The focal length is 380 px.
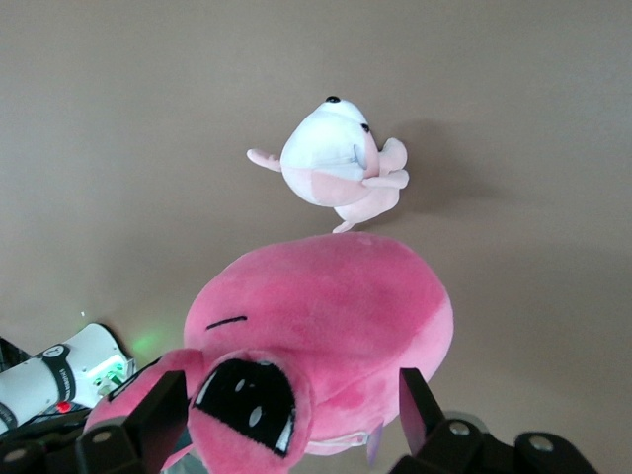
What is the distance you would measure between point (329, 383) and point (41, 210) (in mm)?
1039

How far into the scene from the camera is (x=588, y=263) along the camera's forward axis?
435mm

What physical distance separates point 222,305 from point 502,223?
37.8 cm

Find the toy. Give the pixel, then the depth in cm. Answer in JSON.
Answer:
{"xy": [336, 315], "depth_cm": 19.8}

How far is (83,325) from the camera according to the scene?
0.990 metres

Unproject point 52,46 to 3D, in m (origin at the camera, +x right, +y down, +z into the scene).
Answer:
(-0.537, -0.388, 0.766)

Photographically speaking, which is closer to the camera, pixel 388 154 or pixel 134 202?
pixel 388 154

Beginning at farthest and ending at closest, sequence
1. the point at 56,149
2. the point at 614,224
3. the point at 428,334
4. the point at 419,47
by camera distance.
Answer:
1. the point at 56,149
2. the point at 419,47
3. the point at 614,224
4. the point at 428,334

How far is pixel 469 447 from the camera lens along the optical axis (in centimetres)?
9.7

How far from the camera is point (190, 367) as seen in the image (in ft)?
0.627

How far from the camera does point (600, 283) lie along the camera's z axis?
434 mm

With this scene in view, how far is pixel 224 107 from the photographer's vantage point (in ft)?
2.002

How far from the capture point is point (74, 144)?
0.813m

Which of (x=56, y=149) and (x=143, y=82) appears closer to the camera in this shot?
(x=143, y=82)

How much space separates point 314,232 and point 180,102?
32.7cm

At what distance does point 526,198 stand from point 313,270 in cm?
34.4

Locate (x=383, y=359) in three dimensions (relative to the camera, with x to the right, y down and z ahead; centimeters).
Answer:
(3.3, 6.2, 19.4)

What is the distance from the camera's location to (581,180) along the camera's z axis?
1.369 ft
